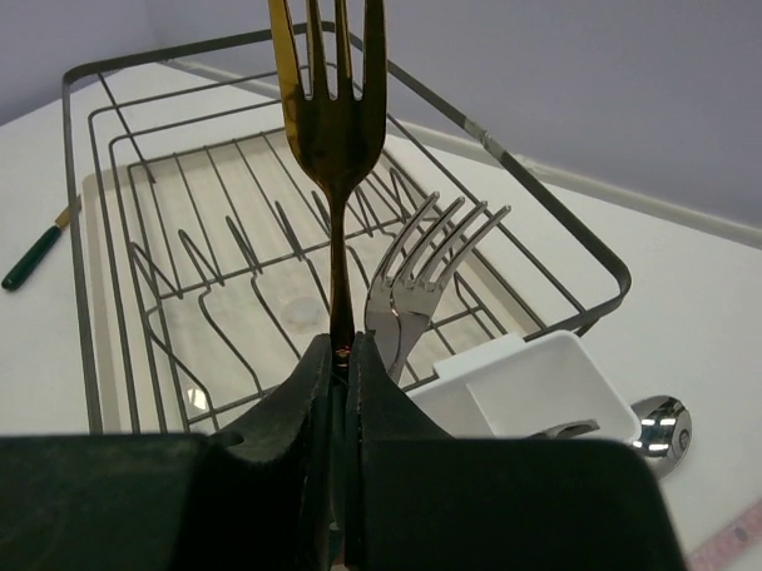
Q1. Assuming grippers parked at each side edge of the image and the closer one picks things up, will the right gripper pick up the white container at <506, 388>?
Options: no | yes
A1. yes

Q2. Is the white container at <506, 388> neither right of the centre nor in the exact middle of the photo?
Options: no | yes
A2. no

